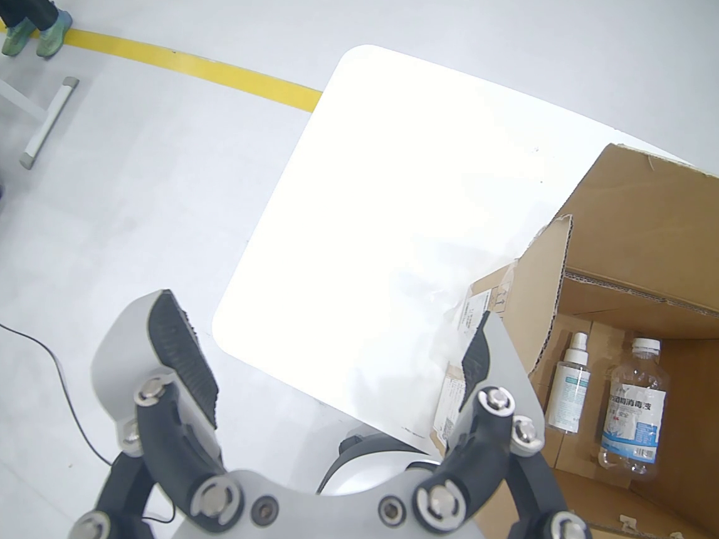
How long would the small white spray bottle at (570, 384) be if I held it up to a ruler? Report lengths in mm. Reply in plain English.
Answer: Judging from the image, the small white spray bottle at (570, 384) is about 136mm long.
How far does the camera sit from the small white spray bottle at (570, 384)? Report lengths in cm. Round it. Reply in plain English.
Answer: The distance from the camera to the small white spray bottle at (570, 384) is 39cm.
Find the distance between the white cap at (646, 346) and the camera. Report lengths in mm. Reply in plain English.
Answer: Seen from the camera, the white cap at (646, 346) lies at a depth of 370mm.
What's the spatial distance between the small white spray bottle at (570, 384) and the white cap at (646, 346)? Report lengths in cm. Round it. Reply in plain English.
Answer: A straight line from the small white spray bottle at (570, 384) to the white cap at (646, 346) would be 11cm long.
